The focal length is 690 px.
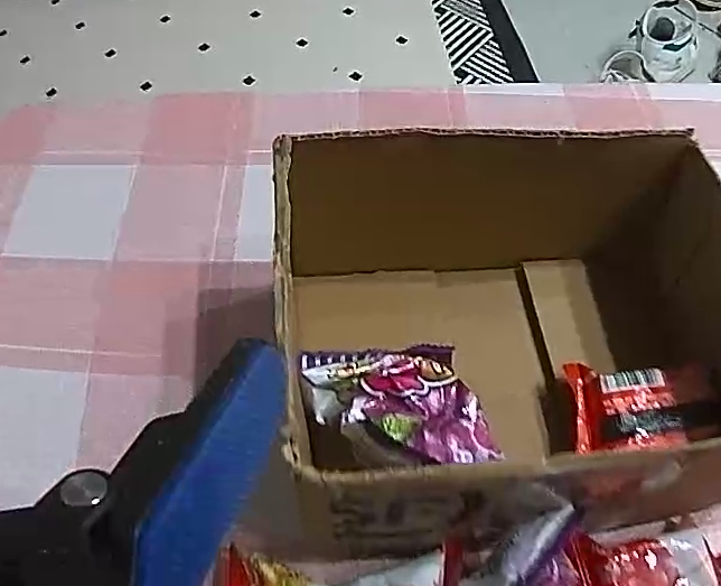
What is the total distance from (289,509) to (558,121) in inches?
15.71

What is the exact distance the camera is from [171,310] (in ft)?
1.48

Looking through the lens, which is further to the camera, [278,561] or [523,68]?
[523,68]

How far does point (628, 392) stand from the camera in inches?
14.96

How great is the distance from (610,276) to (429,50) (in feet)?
4.25

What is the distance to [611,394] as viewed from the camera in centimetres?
38.0

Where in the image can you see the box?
(495, 233)

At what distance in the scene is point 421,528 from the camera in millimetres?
303

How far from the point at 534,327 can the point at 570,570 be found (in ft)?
0.59

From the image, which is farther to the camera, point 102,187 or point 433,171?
point 102,187

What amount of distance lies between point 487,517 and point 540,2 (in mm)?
1797

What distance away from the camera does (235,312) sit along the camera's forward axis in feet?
1.48

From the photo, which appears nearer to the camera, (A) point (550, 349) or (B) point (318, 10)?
(A) point (550, 349)

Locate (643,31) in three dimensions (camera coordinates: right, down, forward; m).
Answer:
(0.645, -0.602, 1.446)

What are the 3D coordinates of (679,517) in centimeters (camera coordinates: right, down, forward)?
(16.8, 13.1, 34.8)

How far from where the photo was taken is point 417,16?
1.71 meters

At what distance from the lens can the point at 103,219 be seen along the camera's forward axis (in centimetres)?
49.7

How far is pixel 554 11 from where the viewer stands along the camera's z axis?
1760 millimetres
